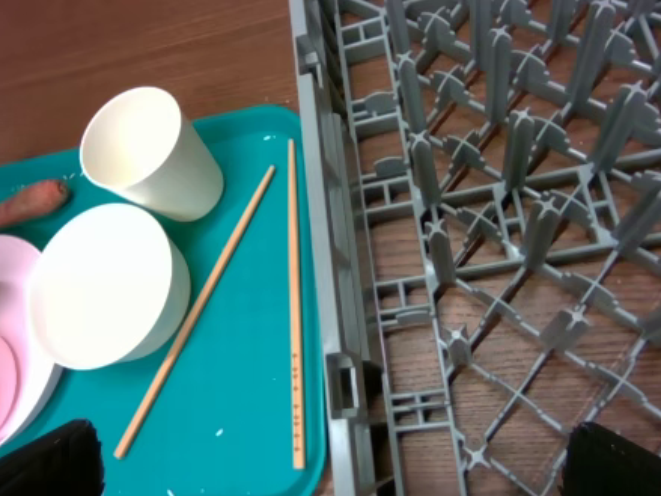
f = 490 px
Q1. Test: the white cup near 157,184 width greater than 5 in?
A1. no

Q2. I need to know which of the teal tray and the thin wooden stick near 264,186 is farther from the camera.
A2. the thin wooden stick

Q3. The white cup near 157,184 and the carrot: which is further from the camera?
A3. the carrot

